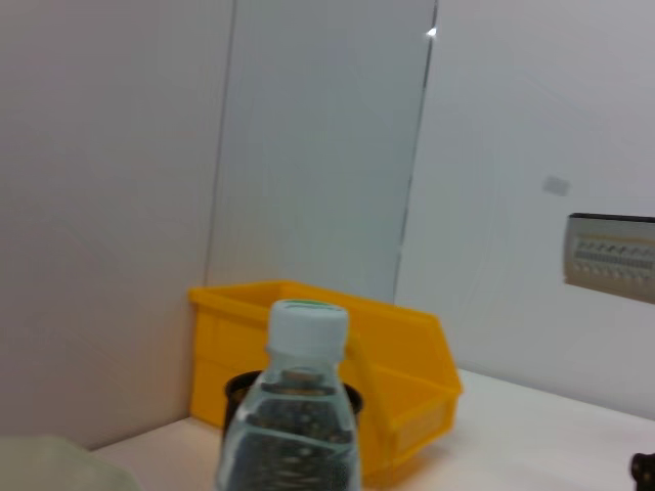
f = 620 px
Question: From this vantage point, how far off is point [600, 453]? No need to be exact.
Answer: about 614 millimeters

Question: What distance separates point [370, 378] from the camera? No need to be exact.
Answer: about 457 millimeters

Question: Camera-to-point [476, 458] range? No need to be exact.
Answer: about 564 millimeters

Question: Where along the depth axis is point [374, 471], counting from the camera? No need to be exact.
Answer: about 462 millimeters

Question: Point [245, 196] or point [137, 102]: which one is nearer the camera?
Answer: point [137, 102]

